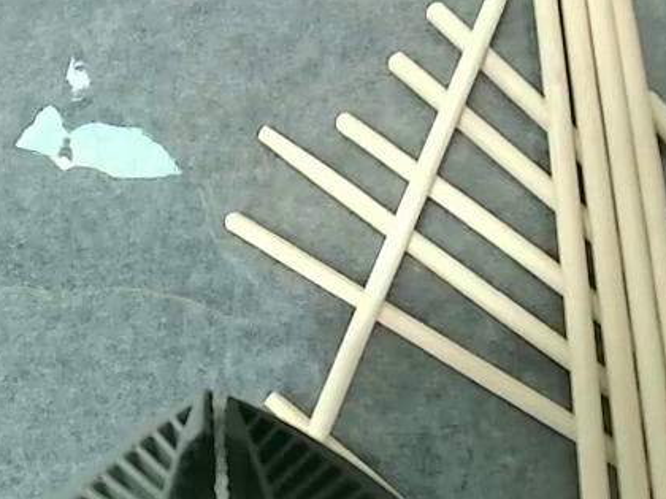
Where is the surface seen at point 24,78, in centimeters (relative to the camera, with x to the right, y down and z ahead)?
(-9.4, -5.3, 21.7)

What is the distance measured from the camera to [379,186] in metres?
0.194

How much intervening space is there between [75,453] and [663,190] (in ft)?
0.526

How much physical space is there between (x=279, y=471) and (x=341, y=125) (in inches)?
4.45

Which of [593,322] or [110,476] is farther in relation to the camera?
[593,322]

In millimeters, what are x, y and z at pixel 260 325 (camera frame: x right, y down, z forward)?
(-19, 20, 187)

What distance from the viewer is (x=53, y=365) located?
0.626ft

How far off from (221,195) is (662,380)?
118 mm

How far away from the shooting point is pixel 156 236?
0.198 m

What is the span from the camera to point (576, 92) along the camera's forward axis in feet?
0.619

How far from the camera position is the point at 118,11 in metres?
0.219

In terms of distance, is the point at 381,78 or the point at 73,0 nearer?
the point at 381,78

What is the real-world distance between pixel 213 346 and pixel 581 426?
0.092 meters

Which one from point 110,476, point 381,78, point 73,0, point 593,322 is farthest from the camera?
point 73,0

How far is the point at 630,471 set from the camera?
0.161 meters

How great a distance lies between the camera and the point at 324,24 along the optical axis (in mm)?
209

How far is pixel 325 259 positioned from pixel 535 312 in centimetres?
5.4

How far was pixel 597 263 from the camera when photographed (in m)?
0.176

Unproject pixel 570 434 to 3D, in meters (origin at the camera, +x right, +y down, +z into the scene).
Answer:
(0.055, 0.043, 0.169)

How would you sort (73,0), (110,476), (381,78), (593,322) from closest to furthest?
(110,476)
(593,322)
(381,78)
(73,0)

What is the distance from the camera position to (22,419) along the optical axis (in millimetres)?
188

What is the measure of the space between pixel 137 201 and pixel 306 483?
0.120m

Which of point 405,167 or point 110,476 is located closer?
point 110,476
